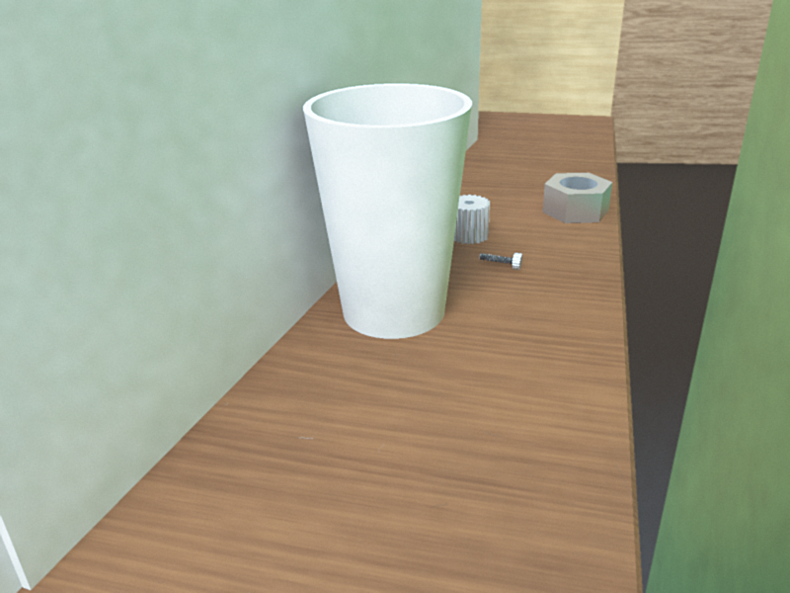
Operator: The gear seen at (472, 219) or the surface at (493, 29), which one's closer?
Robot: gear seen at (472, 219)
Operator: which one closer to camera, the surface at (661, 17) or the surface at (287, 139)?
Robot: surface at (287, 139)
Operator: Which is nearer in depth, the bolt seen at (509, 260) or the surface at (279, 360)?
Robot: surface at (279, 360)
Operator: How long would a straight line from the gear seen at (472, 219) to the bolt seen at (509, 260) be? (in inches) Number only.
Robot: 1.6
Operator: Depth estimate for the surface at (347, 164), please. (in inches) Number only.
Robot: 12.0
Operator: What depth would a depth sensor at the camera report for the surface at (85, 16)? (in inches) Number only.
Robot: 8.4
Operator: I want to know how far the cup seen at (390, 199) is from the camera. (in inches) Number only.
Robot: 12.2
